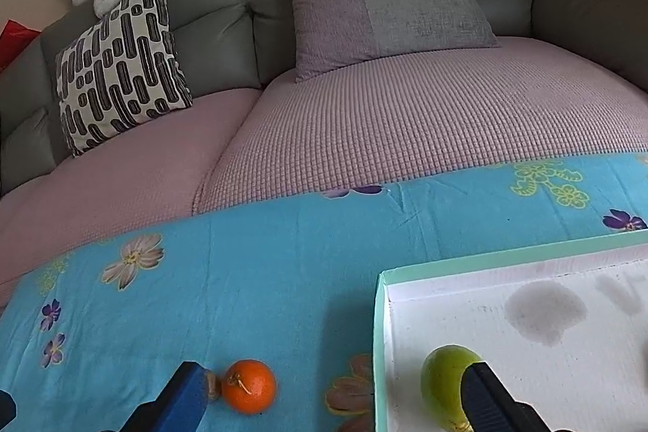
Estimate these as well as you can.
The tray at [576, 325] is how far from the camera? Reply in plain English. I'd say 196 mm.
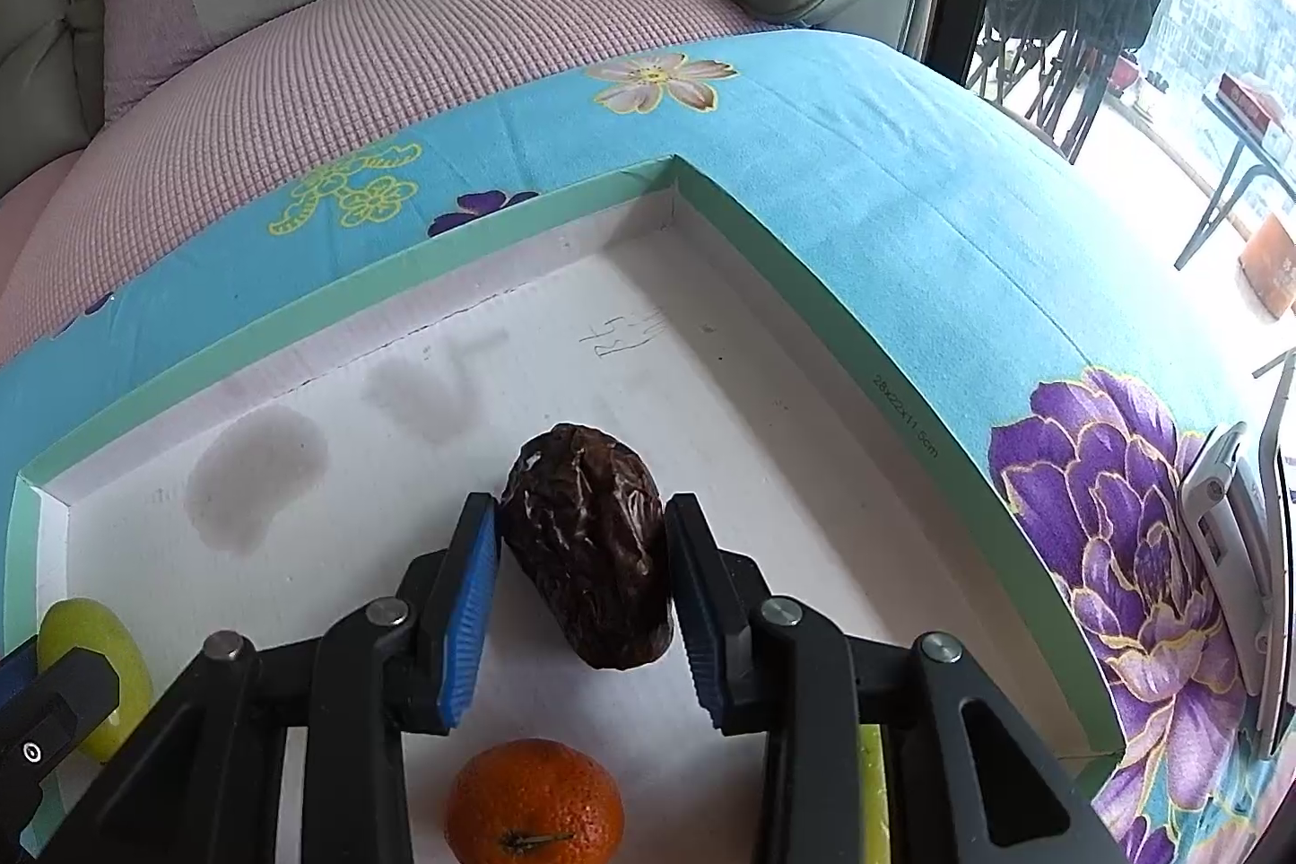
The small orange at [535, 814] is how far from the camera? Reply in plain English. I'd say 75 mm.
